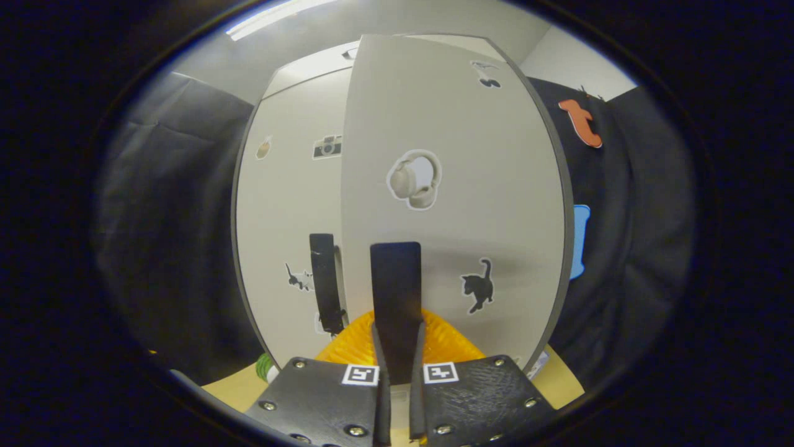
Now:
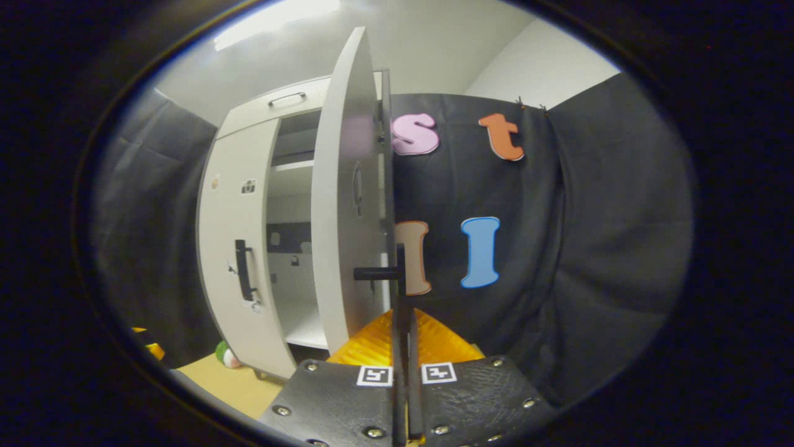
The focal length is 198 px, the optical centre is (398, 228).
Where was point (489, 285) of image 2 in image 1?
[577, 277]
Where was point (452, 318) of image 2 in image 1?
hidden
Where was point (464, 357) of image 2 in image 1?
on the gripper
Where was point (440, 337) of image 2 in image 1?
on the gripper
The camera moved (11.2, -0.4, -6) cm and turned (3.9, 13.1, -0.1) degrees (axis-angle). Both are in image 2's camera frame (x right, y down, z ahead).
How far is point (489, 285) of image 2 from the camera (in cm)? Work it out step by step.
Match in image 1: (577, 277)
Lens distortion: too large to triangulate
Depth ≈ 45.0 cm
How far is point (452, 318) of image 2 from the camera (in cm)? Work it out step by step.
Match in image 1: hidden, so can't triangulate
Depth ≈ 43.4 cm
